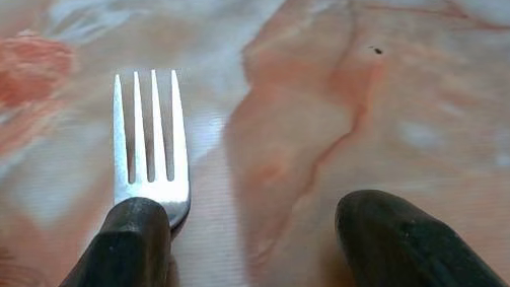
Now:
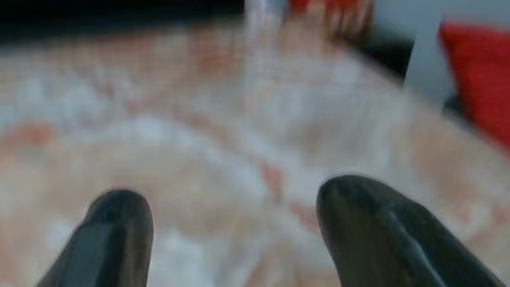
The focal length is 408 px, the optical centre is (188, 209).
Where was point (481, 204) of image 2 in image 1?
out of view
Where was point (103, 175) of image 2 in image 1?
out of view
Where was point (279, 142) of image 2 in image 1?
out of view
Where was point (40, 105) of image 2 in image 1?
out of view
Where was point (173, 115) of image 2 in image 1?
out of view
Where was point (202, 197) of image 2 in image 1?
out of view
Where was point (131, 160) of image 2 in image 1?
out of view
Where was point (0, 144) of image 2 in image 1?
out of view
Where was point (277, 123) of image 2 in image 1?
out of view
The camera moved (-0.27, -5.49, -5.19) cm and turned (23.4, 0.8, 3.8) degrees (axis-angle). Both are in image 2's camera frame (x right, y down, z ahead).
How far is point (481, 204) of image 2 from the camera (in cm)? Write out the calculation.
Match in image 1: out of view, so can't triangulate
Depth ≈ 28.6 cm
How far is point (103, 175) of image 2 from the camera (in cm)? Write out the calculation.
Match in image 1: out of view, so can't triangulate
Depth ≈ 35.7 cm
